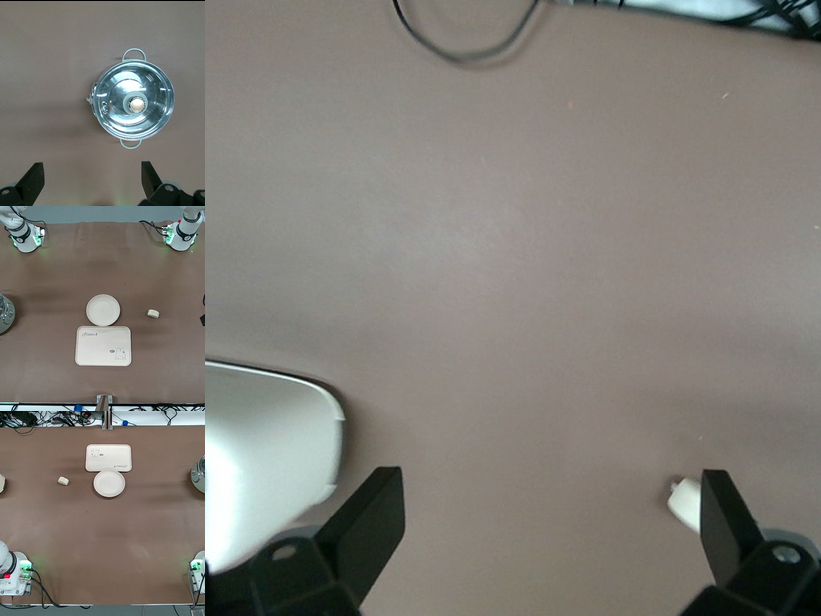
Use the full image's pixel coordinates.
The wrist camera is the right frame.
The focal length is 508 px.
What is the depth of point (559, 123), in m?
0.512
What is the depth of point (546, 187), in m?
0.516
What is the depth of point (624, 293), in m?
0.519
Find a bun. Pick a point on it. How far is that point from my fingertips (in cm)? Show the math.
Where the fingertips would meet: pixel (551, 499), depth ≈ 16.4 cm
Bun: pixel (683, 503), depth ≈ 52.5 cm
Ahead = object depth − fingertip depth = 52.5 − 16.4 = 36.1 cm
Right of the fingertips ≈ 11.4 cm
Down from the fingertips ≈ 14.0 cm
Distance = √(ahead² + right² + down²) = √(36.1² + 11.4² + 14.0²) = 40.4 cm
